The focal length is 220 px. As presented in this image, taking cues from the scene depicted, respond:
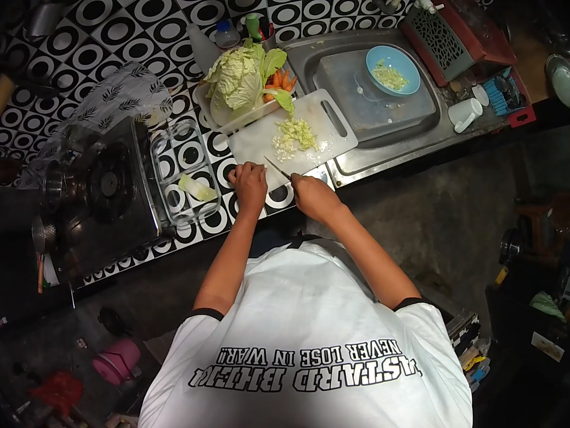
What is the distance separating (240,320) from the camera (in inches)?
11.12

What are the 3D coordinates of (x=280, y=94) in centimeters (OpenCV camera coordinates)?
(-0.9, -29.2, 47.8)

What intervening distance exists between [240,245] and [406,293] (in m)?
0.339

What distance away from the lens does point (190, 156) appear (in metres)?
0.586

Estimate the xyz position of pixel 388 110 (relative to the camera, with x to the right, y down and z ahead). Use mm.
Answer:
(307, -305, 543)

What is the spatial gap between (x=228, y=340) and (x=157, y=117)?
0.679 meters

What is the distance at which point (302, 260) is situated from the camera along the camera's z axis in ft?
1.395

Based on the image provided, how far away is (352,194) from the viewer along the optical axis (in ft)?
4.584

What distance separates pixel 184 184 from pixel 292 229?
2.868 feet

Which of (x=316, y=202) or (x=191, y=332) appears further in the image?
(x=316, y=202)

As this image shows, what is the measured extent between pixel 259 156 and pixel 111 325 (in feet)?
6.900

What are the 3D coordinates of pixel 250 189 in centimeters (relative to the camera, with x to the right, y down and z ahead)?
(-8.1, -5.8, 50.8)

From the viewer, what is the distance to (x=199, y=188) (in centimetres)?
58.6

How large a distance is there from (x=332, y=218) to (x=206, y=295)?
0.271 metres

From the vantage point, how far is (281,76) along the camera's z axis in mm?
493

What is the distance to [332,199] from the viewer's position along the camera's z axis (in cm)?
41.1

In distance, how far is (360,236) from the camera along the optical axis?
38.3 centimetres

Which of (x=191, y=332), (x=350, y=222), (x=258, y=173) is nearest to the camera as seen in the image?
(x=191, y=332)

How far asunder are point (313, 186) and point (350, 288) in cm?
20.1

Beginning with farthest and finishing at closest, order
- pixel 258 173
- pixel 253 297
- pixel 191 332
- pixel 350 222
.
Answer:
1. pixel 258 173
2. pixel 350 222
3. pixel 253 297
4. pixel 191 332

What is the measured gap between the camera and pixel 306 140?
0.561m

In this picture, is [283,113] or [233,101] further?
[283,113]

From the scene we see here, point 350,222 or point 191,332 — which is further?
point 350,222
